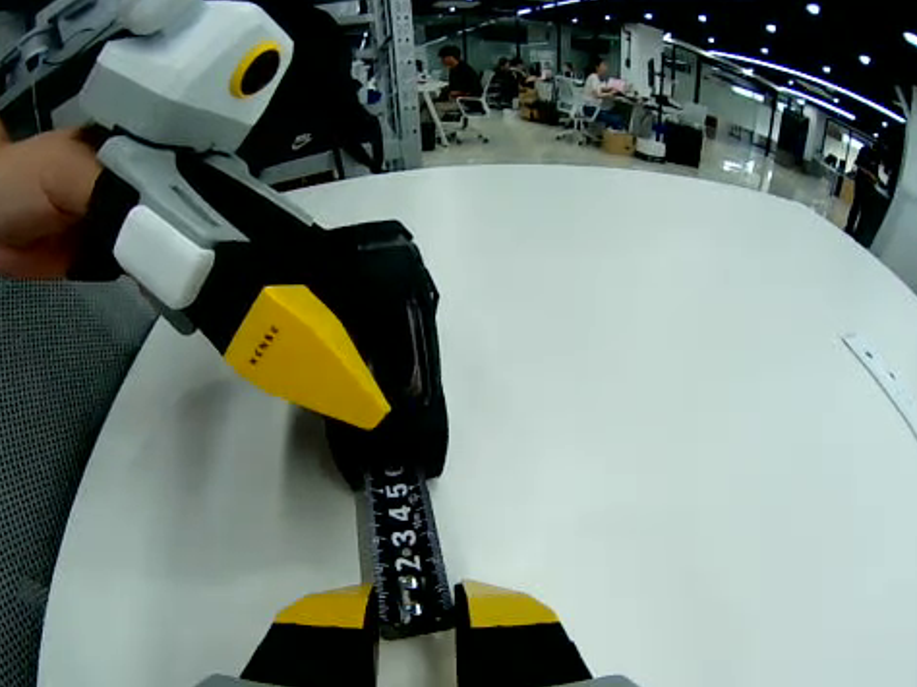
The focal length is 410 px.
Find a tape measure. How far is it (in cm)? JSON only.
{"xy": [399, 525], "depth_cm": 13.0}
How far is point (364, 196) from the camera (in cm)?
43.4
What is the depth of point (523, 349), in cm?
22.0
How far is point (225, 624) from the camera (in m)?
0.124
